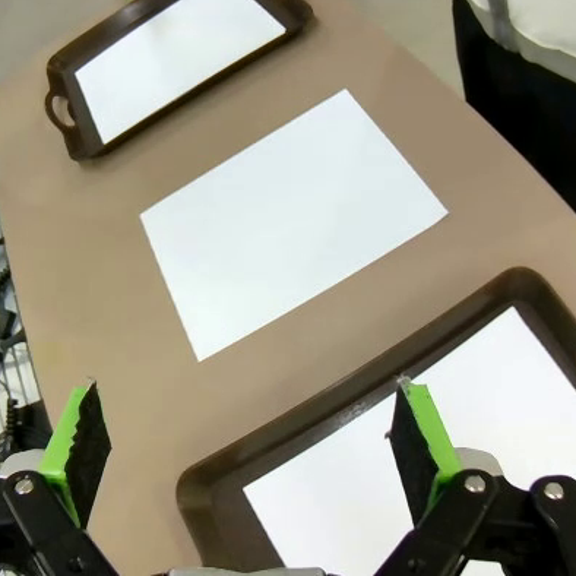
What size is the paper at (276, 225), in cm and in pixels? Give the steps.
Actual span ≈ 29.4 cm
Edges: (169, 291), (396, 152)
Span in pixels = √((396 − 169)² + (291 − 152)²) = 266 px
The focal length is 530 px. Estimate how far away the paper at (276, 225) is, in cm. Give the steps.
Distance = focal length × actual span ÷ span in pixels = 530 × 29.4 ÷ 266 = 58.6 cm
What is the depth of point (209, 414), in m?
0.502
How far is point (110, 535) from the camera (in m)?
0.475
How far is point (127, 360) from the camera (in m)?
0.559
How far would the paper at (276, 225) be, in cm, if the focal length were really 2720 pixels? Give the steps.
Distance = focal length × actual span ÷ span in pixels = 2720 × 29.4 ÷ 266 = 300.6 cm
